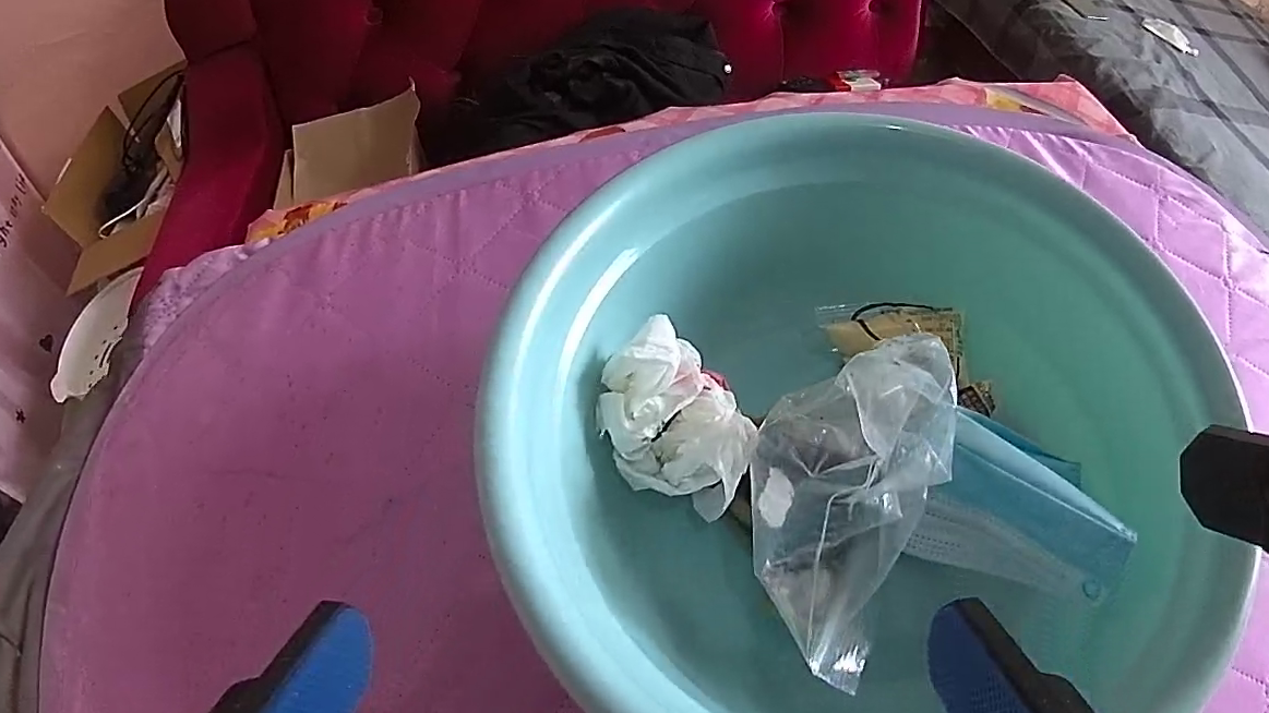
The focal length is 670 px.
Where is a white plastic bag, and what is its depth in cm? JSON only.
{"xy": [847, 454], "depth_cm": 19.3}
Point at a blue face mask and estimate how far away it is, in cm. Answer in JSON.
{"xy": [1010, 514], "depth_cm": 21.2}
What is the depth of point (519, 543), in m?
0.171
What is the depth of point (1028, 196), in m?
0.241
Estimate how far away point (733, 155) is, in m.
0.258
